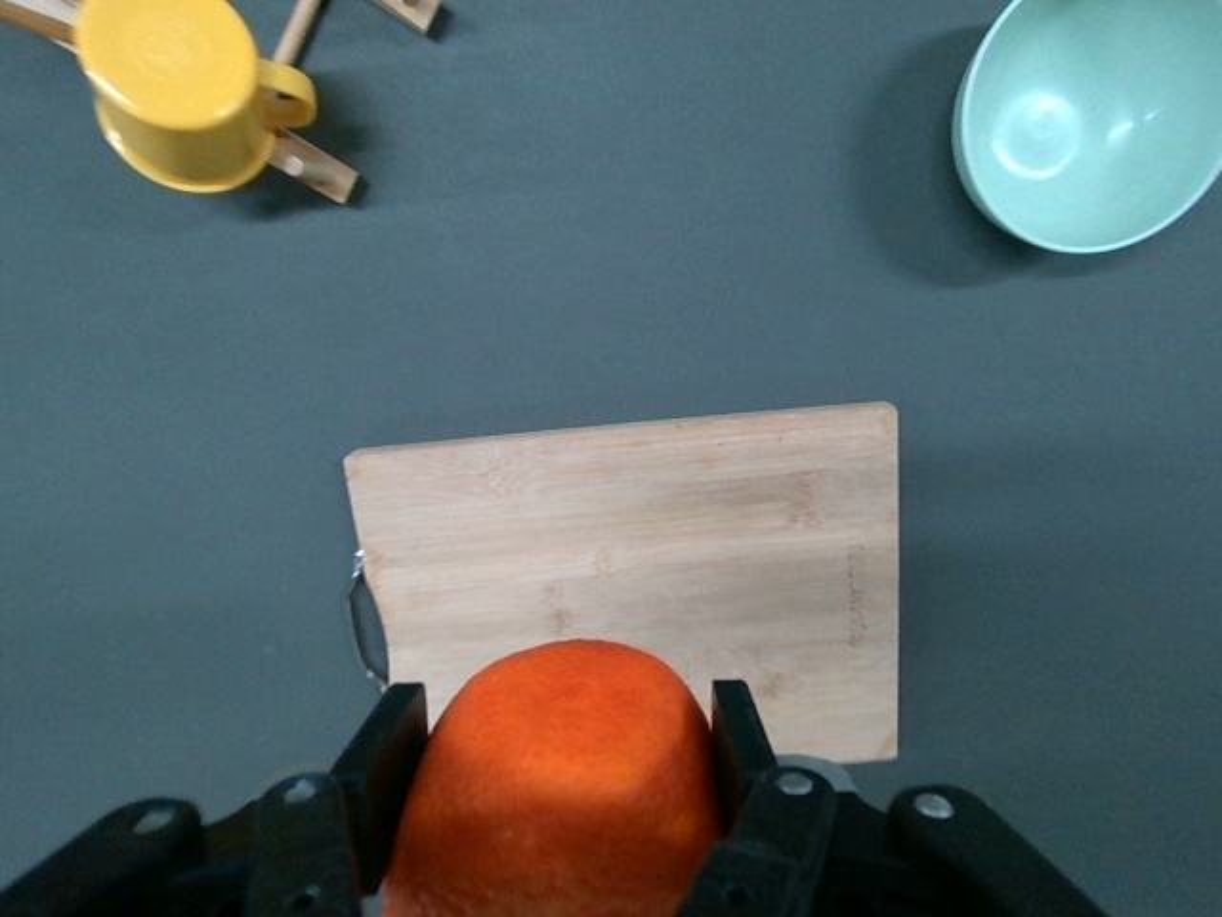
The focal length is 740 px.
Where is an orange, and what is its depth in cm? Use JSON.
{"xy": [554, 784], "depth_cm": 11.7}
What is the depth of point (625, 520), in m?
0.45
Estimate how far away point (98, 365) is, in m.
0.45
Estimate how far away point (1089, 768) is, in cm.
50.5
